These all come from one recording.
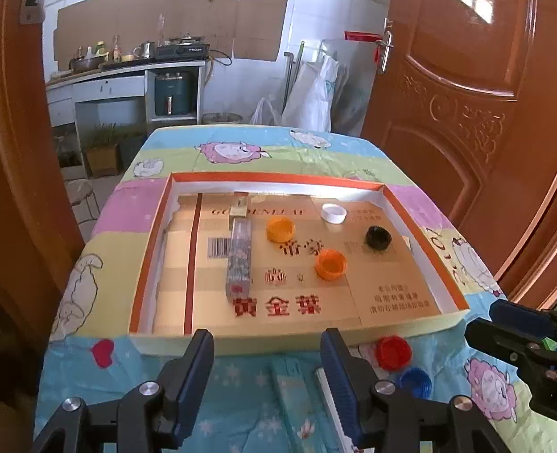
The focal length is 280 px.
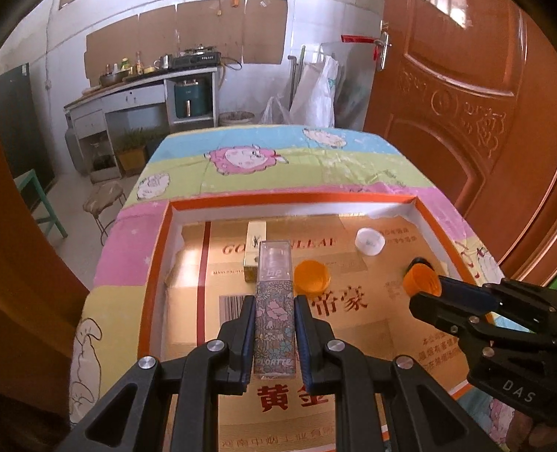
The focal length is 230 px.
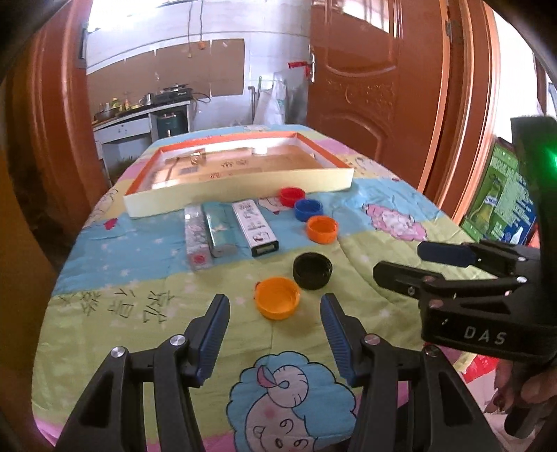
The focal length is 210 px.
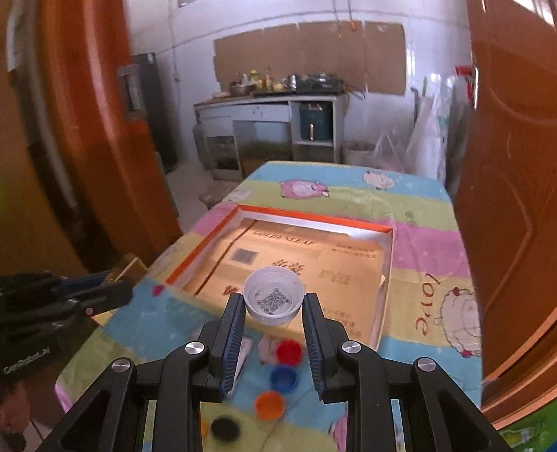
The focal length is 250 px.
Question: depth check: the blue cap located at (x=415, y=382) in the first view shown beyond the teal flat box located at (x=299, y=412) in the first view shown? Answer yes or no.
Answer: Yes.

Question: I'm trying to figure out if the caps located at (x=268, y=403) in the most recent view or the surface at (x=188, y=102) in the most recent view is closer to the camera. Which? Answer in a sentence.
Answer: The caps located at (x=268, y=403) in the most recent view is closer to the camera.

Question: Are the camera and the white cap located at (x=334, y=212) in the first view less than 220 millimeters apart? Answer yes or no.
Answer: No.

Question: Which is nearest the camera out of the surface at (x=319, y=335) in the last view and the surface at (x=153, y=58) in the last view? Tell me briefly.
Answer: The surface at (x=319, y=335) in the last view.

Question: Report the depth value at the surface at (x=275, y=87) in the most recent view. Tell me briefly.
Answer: About 1989 millimeters.

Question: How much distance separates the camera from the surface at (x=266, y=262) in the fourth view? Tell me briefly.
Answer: About 390 millimeters.

